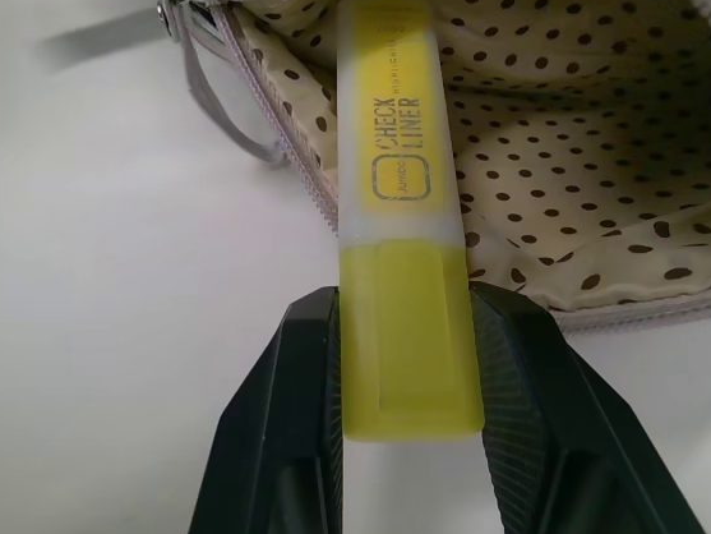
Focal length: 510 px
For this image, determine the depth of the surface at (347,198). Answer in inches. 4.0 inches
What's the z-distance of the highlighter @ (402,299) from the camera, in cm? 9.1 centimeters
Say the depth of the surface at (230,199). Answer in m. 0.169 meters
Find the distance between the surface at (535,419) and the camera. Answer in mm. 63 millimeters
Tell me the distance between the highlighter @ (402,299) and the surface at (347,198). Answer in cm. 2.5 centimeters
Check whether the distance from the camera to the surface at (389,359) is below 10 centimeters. yes
